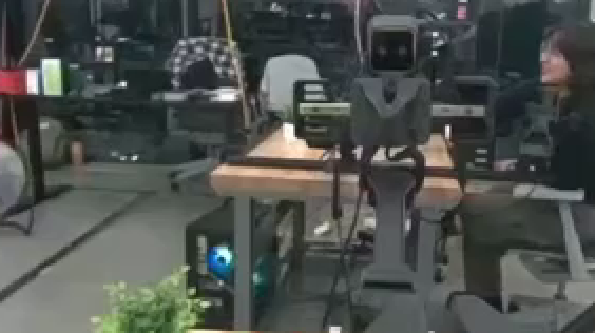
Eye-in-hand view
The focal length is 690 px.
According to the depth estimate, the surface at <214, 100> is 4.09 m from the camera.
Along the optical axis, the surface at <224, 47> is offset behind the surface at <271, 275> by 1.46 m.
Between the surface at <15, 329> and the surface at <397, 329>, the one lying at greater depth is the surface at <15, 329>.
